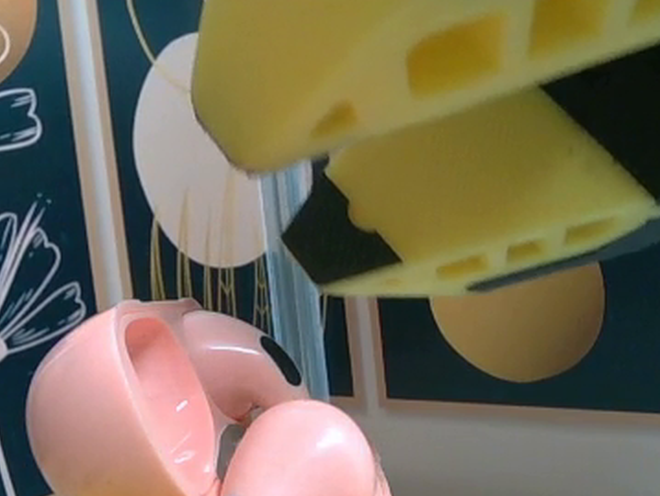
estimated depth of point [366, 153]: 13.8 cm
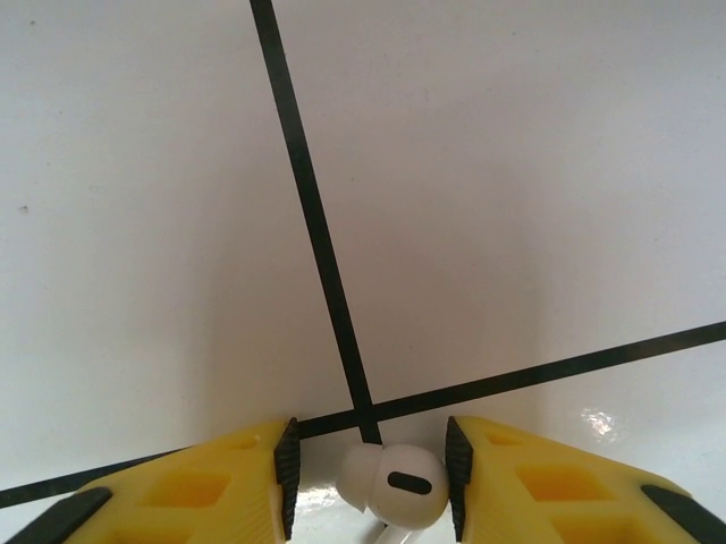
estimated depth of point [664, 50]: 8.4 cm
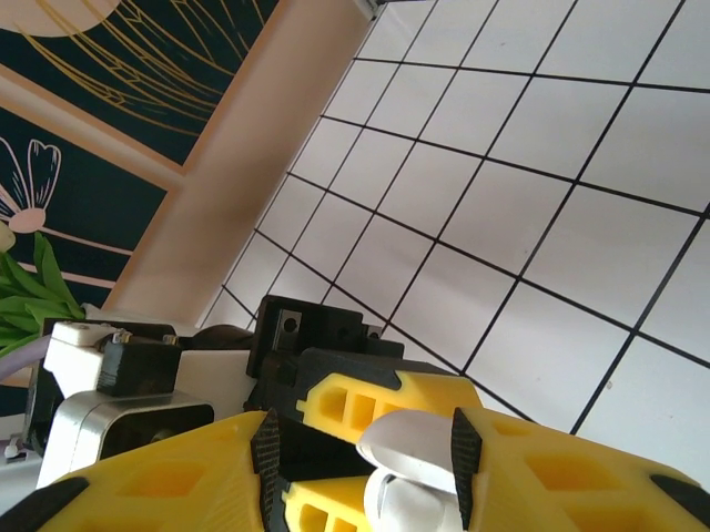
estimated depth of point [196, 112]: 63.1 cm
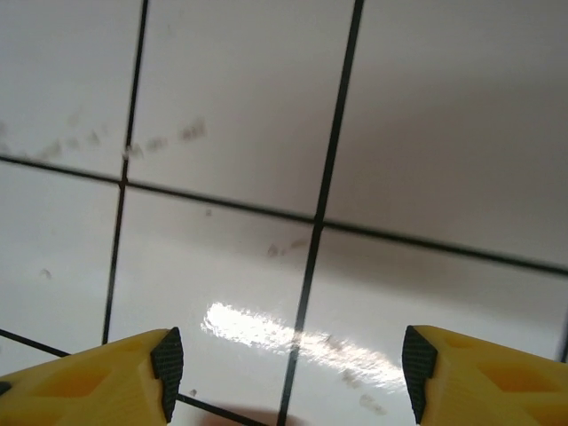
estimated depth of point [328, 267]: 15.0 cm
